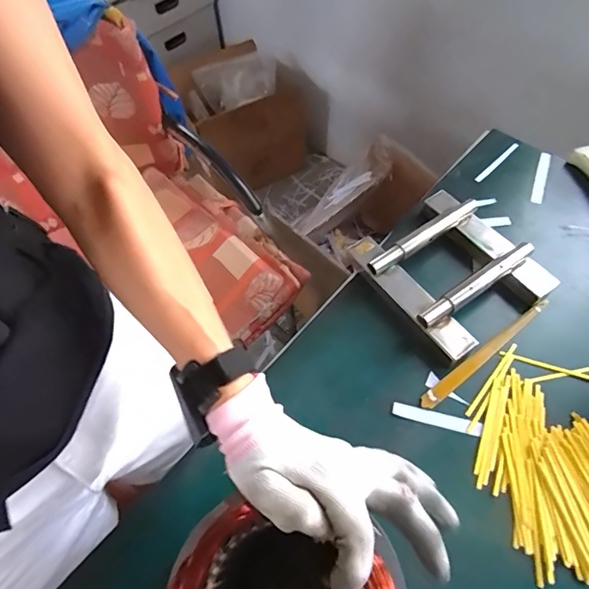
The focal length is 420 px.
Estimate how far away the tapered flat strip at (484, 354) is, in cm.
50.2
